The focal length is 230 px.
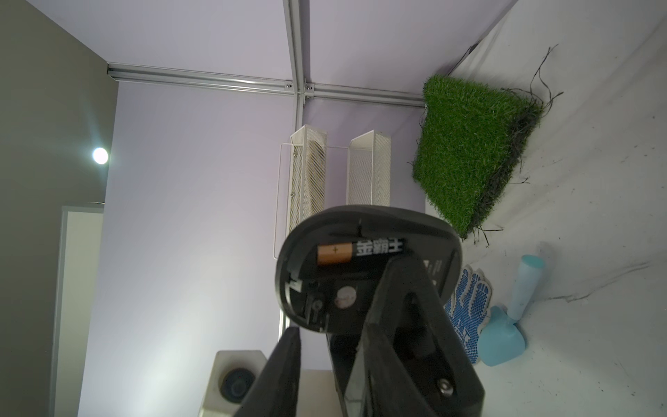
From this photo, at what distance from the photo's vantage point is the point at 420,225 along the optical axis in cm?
10.9

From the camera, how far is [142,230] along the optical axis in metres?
0.682

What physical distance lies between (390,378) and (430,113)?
66.9 centimetres

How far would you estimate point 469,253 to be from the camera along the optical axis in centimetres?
48.4

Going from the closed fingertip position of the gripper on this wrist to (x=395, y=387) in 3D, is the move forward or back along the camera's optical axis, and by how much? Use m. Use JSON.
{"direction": "back", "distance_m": 0.032}

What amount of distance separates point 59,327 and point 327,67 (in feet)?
3.979

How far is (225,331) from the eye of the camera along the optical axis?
67.9 cm

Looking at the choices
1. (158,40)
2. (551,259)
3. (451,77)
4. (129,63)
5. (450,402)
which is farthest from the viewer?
(129,63)

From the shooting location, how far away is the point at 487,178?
0.406 m

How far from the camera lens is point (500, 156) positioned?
15.09 inches

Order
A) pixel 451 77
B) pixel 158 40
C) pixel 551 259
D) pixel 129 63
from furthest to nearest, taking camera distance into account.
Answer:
pixel 129 63 > pixel 158 40 > pixel 451 77 > pixel 551 259

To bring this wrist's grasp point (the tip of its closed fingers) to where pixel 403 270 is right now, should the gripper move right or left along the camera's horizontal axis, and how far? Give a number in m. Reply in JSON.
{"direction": "right", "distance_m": 0.032}

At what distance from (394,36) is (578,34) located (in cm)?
32.5

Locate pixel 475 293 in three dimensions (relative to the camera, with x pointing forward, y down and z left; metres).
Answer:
(0.446, 0.159, -0.279)

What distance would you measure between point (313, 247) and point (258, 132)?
2.255ft

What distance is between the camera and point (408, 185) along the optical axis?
0.753 metres

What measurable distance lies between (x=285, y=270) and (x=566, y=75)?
431 millimetres

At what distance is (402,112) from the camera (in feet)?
2.499

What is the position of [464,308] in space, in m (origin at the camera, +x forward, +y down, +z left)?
(0.480, 0.201, -0.277)

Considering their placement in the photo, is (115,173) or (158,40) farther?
(115,173)

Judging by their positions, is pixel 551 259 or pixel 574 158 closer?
pixel 574 158

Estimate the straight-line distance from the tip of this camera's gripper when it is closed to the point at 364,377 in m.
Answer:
0.025

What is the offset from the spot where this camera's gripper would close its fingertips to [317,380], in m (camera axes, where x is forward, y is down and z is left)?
(0.059, 0.058, 0.008)

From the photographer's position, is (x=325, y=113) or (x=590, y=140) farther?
(x=325, y=113)

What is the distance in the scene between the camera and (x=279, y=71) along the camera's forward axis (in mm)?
667

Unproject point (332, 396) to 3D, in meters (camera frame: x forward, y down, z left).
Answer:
(0.145, 0.112, -0.002)

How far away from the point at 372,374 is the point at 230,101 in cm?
78.7
